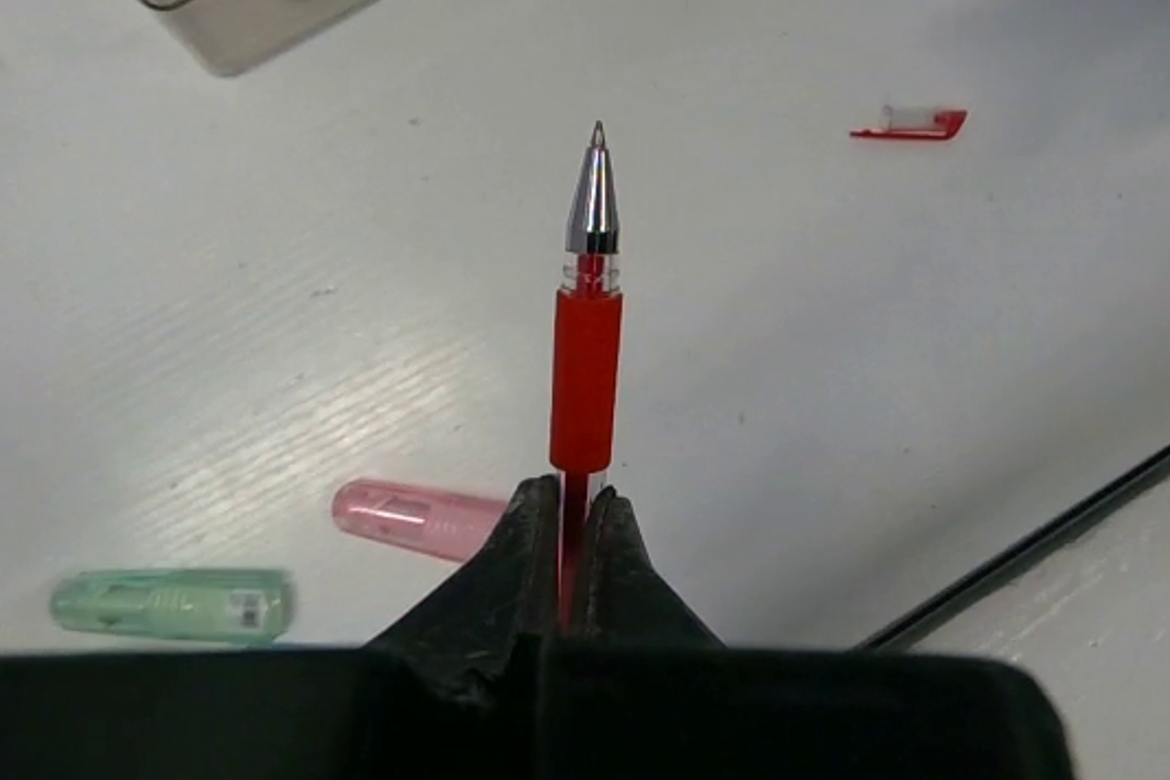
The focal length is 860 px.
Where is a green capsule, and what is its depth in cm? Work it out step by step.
Location: (235, 605)
Edge pixels: (51, 606), (292, 606)
Size in pixels = 292 - 51 = 241 px
True size: about 8.8 cm
Depth = focal length * true size / size in pixels = 860 * 8.8 / 241 = 31.4 cm
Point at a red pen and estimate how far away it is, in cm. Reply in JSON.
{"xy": [586, 303], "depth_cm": 13.0}
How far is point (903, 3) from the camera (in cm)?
36.5
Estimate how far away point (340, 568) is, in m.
0.342
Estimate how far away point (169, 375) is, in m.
0.333
